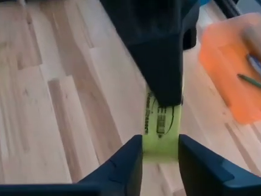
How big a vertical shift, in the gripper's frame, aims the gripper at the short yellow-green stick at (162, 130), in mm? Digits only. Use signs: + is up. 10
